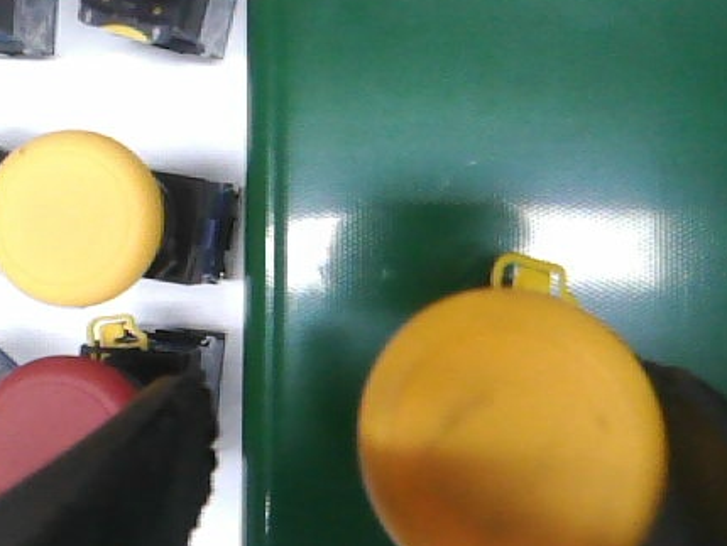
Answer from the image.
Of the two, the surface at (218, 207) and the surface at (90, 425), which one is farther back?

The surface at (218, 207).

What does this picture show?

It shows a close view of round yellow and red caps and dark parts with yellow clips, spread over a white surface and a shiny green surface.

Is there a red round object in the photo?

Yes, there is a red round object at the lower left.

For this image, determine the depth of the domed cap seen at (513, 447).

About 10.7 cm.

